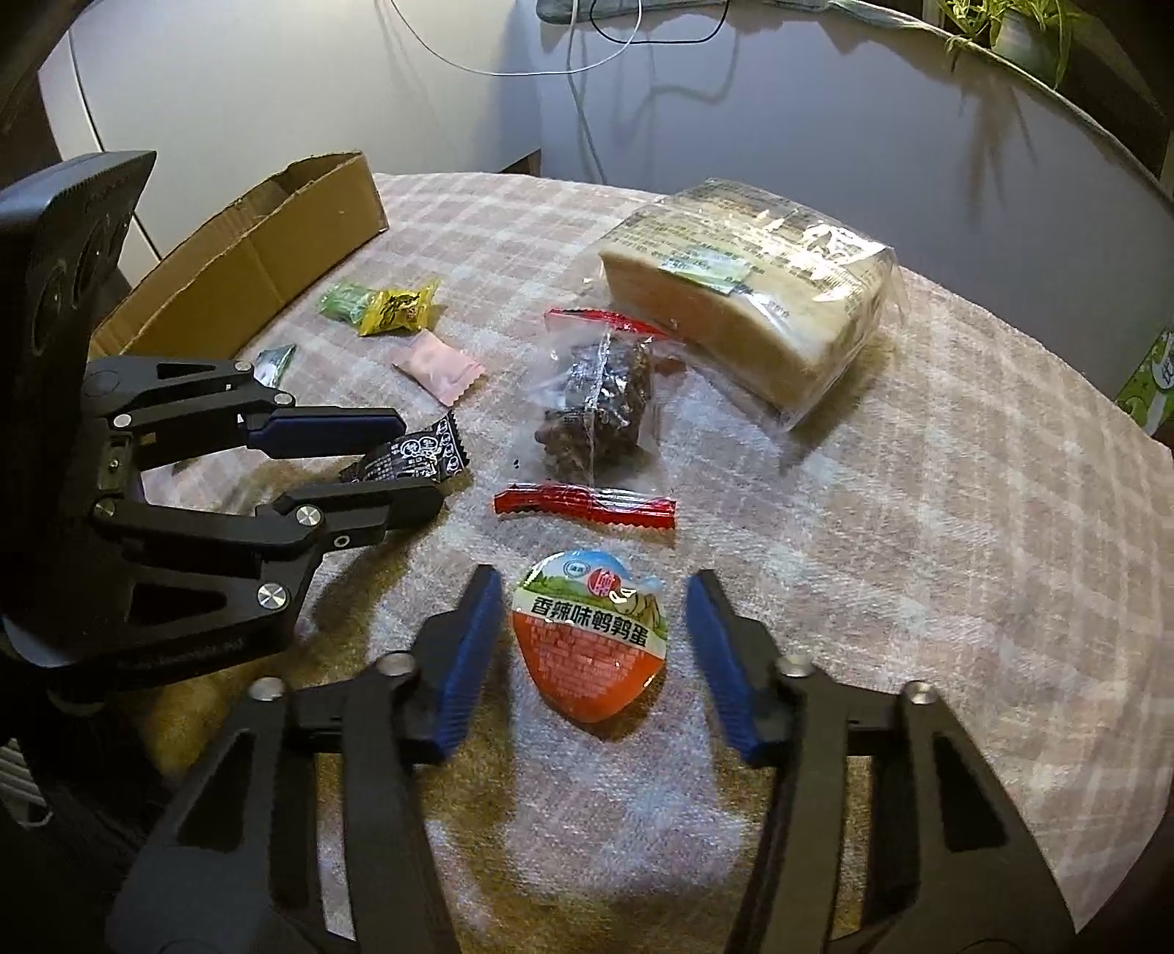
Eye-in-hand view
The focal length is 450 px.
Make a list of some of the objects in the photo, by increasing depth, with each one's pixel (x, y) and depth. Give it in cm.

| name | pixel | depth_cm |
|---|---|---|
| orange snack packet | [591, 639] | 10.1 |
| clear snack packet | [585, 445] | 13.5 |
| packaged bread | [783, 295] | 14.2 |
| pink candy packet | [446, 372] | 17.6 |
| yellow candy | [387, 310] | 20.0 |

